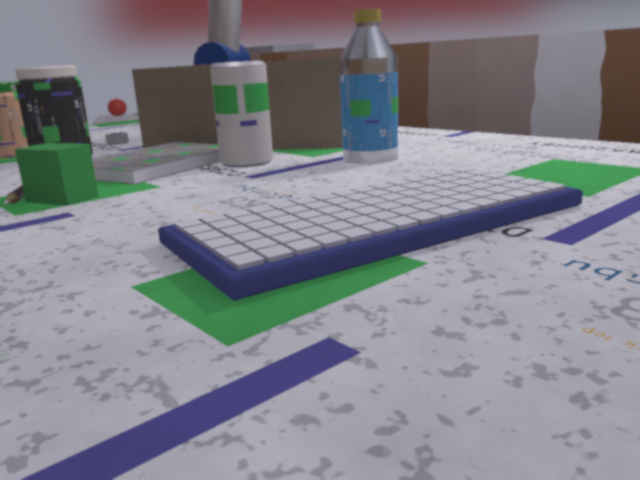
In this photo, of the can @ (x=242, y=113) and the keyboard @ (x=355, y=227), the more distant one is the can.
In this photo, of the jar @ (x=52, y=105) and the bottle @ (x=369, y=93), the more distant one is the jar.
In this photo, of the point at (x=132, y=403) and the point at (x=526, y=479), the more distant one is the point at (x=132, y=403).
